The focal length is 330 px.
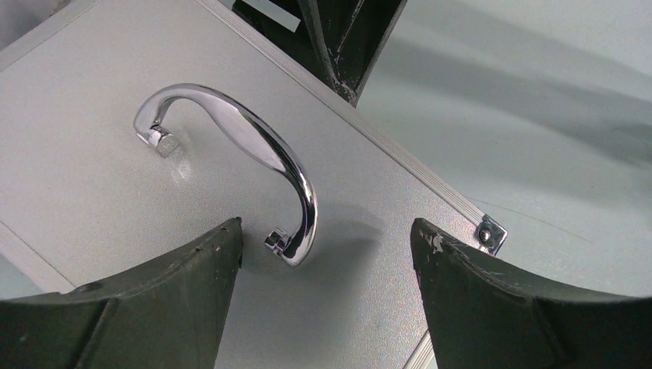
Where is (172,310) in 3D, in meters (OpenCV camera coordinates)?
(-0.040, 0.032, 0.084)

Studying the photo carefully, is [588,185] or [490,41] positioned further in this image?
[490,41]

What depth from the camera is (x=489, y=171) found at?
14.08 inches

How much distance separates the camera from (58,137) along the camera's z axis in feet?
0.51

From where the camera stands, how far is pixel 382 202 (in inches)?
6.45

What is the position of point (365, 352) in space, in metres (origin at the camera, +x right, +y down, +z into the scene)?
(0.016, 0.074, 0.146)

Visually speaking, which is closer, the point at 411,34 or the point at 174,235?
the point at 174,235

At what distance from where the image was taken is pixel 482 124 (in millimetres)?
371

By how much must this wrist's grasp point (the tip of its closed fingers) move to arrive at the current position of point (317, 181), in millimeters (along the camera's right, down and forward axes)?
(-4, -21, 13)

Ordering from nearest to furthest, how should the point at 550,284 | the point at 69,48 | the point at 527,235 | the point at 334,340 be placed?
the point at 550,284 < the point at 334,340 < the point at 69,48 < the point at 527,235

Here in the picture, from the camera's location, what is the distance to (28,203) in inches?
5.78

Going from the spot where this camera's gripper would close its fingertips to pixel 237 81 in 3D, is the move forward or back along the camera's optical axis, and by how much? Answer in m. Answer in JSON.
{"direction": "forward", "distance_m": 0.022}

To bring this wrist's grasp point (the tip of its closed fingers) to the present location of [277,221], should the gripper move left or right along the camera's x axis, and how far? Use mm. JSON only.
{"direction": "left", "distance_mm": 22}

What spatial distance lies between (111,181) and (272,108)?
0.08 meters

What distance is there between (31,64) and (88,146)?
5.3cm

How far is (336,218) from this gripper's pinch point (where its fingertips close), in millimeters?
10

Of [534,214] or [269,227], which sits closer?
[269,227]

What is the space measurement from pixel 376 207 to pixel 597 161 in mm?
366

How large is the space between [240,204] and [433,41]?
34.0 cm

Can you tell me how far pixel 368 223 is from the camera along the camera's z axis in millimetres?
160

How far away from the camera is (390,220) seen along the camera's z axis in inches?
6.38

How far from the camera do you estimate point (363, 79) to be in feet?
0.64

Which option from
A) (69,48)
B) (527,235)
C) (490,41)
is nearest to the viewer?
(69,48)

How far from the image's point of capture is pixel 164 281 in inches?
3.18

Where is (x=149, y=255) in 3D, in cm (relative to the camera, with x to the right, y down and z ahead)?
(-7.9, 3.1, 14.5)

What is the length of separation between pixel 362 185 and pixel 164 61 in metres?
0.12

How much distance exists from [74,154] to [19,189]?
0.03 meters
